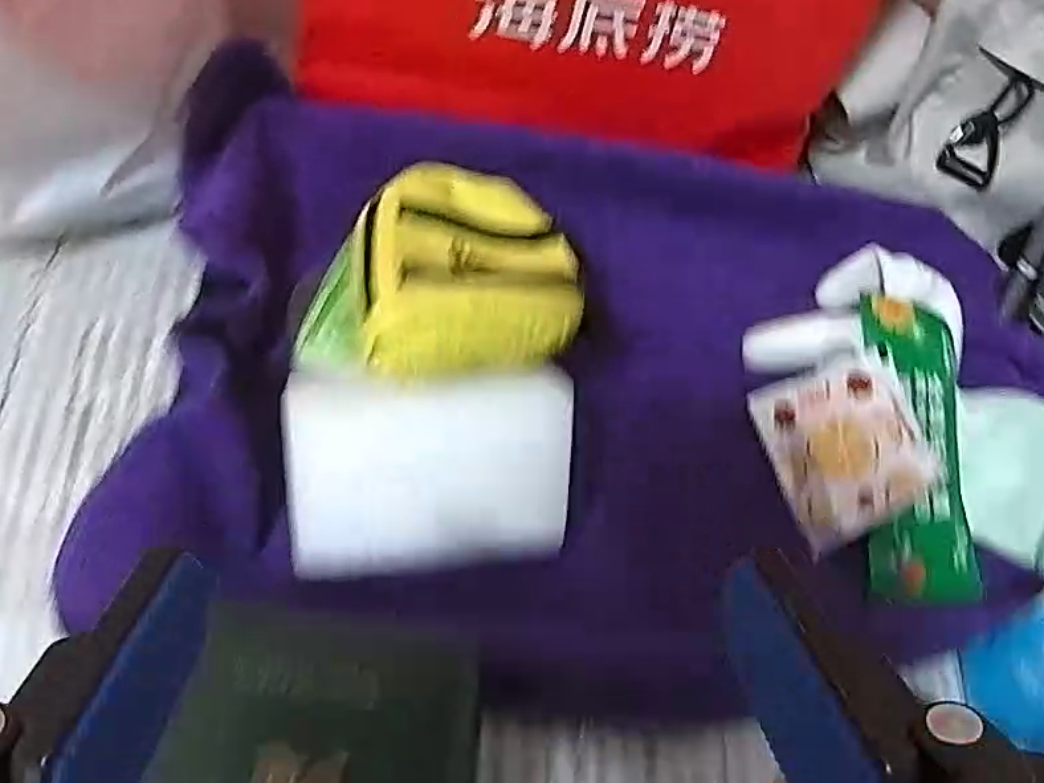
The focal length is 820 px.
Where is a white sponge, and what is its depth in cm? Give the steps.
Pixel: (427, 472)
Edges: (283, 476), (570, 470)
Size in pixels = sqrt((570 - 283)^2 + (476 - 470)^2) = 287 px
Actual size: about 8.1 cm
Depth = focal length * actual size / size in pixels = 820 * 8.1 / 287 = 23.1 cm
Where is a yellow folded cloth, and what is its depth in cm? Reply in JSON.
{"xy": [467, 286], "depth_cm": 23.0}
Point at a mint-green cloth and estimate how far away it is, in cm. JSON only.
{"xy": [1036, 472], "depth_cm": 26.6}
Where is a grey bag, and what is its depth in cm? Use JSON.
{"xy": [970, 74], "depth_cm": 31.8}
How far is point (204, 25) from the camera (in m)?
0.286
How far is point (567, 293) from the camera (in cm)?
23.9
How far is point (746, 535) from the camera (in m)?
0.271
